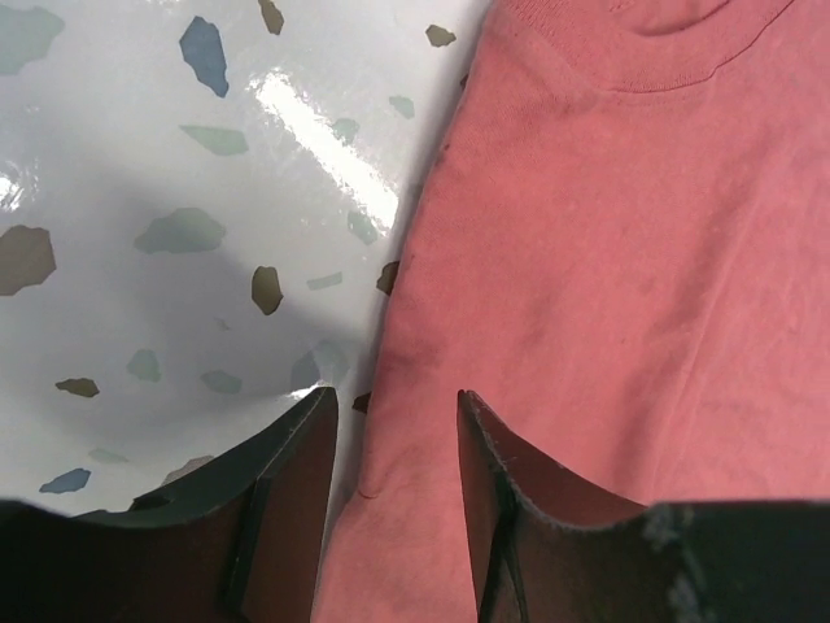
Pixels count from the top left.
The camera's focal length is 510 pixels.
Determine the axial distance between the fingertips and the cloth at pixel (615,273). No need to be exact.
65 mm
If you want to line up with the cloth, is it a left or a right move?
right
